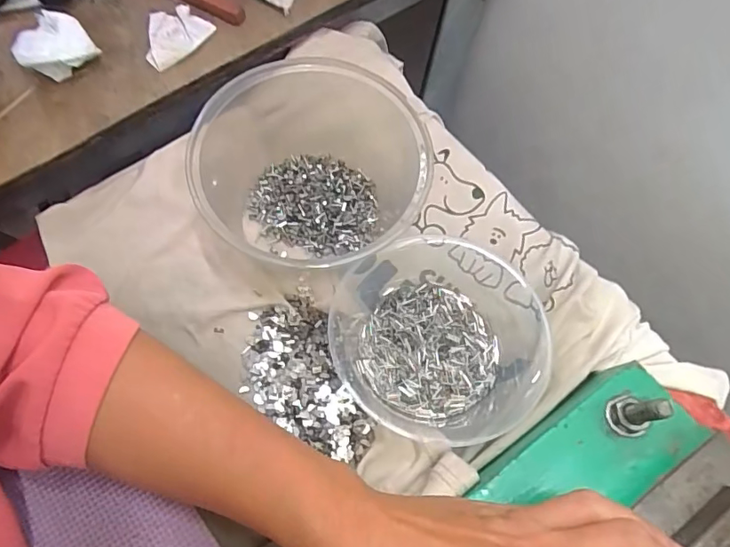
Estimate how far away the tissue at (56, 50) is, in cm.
37.6
